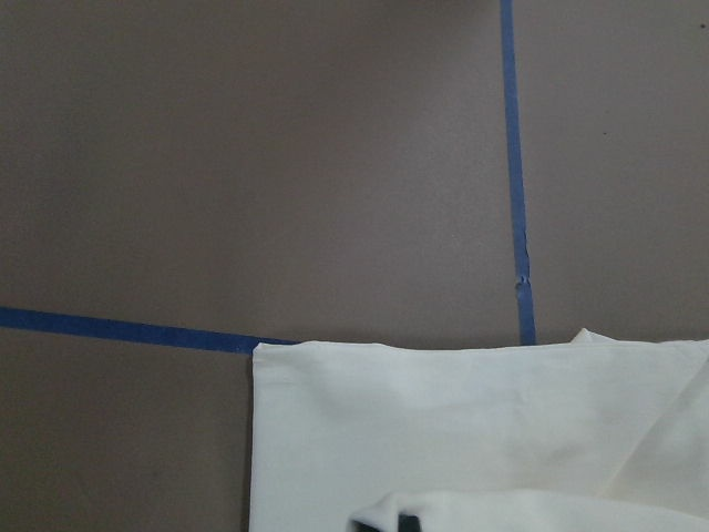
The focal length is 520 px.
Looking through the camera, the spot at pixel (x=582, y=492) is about 27.8 cm away.
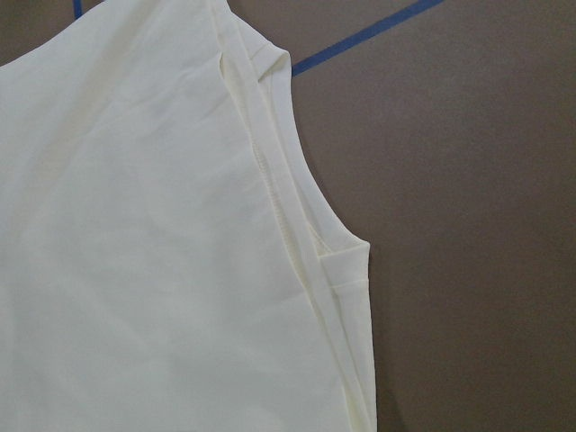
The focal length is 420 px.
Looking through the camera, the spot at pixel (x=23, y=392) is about 31.8 cm away.
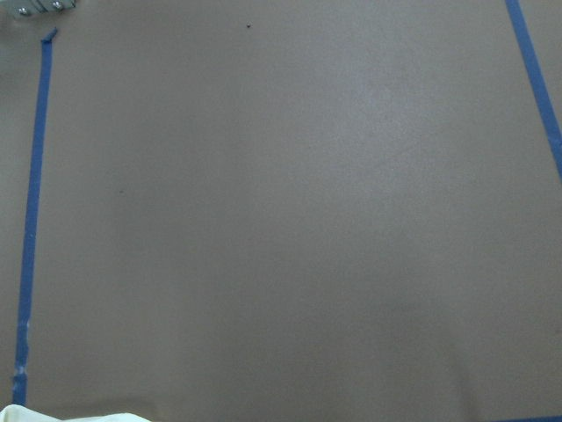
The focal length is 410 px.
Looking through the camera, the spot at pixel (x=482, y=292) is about 26.9 cm away.
